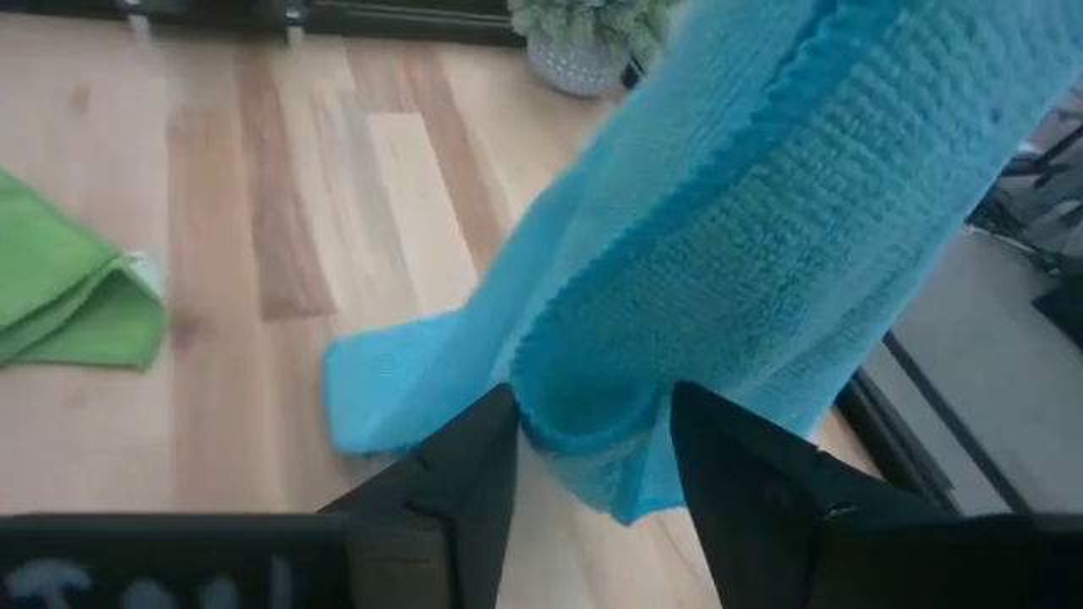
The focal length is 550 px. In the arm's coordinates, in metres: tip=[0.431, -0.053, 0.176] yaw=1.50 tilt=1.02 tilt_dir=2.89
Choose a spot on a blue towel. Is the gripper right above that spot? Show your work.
Blue towel: at (716, 259)
Going straight down, the gripper lands at: (597, 400)
Gap right in the picture ≈ 0.010 m
Gap up in the picture ≈ 0.012 m
Picture right, in the arm's axes = (cos(yaw), sin(yaw)) = (cos(1.50), sin(1.50)) = (0.071, 0.997)
Picture up, in the arm's axes = (-sin(yaw), cos(yaw)) = (-0.997, 0.071)
Move = gap right × picture right + gap up × picture up = 0.010 × (0.071, 0.997) + 0.012 × (-0.997, 0.071) = (-0.011, 0.011) m
New position = tip + move = (0.431, -0.053) + (-0.011, 0.011) = (0.420, -0.042) m
Length of the move = √((-0.011)² + 0.011²) = 0.016 m
Lined up (within 0.02 m)? 0.016 < 0.02, so yes
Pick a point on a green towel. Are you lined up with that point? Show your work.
Green towel: at (80, 303)
Going straight down, the gripper lands at: (597, 400)
Gap right in the picture ≈ -0.197 m
Gap up in the picture ≈ 0.110 m
Picture right, in the arm's axes = (cos(yaw), sin(yaw)) = (cos(1.50), sin(1.50)) = (0.071, 0.997)
Picture up, in the arm's axes = (-sin(yaw), cos(yaw)) = (-0.997, 0.071)
Move = gap right × picture right + gap up × picture up = -0.197 × (0.071, 0.997) + 0.110 × (-0.997, 0.071) = (-0.124, -0.189) m
New position = tip + move = (0.431, -0.053) + (-0.124, -0.189) = (0.307, -0.242) m
Length of the move = √((-0.124)² + (-0.189)²) = 0.226 m
Lined up (within 0.02 m)? 0.226 ≥ 0.02, so no
